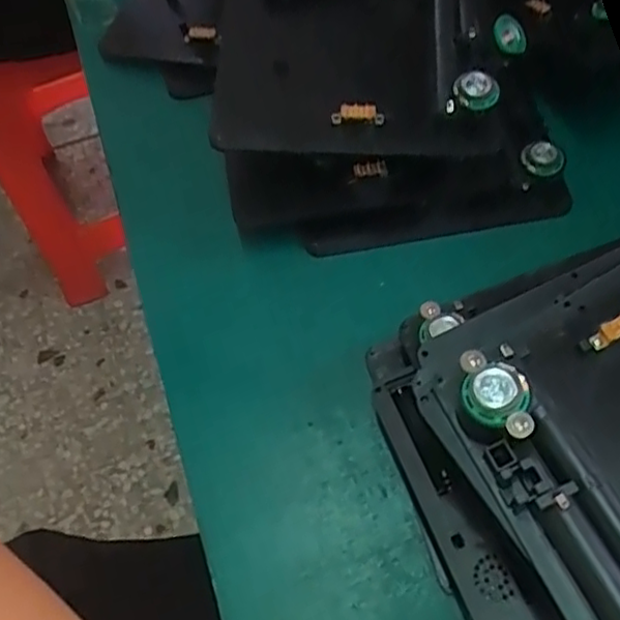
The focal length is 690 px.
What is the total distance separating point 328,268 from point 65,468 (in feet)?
2.854

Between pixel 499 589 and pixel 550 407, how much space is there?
7.2 centimetres

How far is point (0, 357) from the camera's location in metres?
1.169

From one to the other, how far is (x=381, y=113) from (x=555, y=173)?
0.089 m

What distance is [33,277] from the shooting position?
1.218m

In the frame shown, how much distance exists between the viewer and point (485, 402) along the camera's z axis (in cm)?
20.7

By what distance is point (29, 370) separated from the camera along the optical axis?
1170 millimetres

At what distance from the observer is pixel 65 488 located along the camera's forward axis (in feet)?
3.480

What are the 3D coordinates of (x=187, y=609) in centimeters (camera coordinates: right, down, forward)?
(-8.2, 20.0, 45.9)

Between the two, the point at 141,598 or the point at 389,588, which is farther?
the point at 141,598

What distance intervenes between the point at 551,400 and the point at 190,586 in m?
0.342

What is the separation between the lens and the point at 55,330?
119.8 cm

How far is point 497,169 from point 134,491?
0.877 meters

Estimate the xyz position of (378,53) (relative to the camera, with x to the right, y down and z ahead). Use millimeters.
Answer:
(32, -121, 327)

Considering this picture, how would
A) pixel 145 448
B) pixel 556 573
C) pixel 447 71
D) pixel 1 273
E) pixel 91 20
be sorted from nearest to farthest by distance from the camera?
pixel 556 573 → pixel 447 71 → pixel 91 20 → pixel 145 448 → pixel 1 273

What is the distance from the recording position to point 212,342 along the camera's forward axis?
0.320 meters

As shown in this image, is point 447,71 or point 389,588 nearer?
point 389,588

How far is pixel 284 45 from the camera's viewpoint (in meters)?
0.324

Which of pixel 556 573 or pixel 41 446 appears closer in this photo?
pixel 556 573

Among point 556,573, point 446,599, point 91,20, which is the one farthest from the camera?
point 91,20

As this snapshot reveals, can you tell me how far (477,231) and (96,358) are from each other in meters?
0.952

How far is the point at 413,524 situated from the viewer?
0.890 ft

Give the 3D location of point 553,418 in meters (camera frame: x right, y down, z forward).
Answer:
(0.075, 0.033, 0.206)
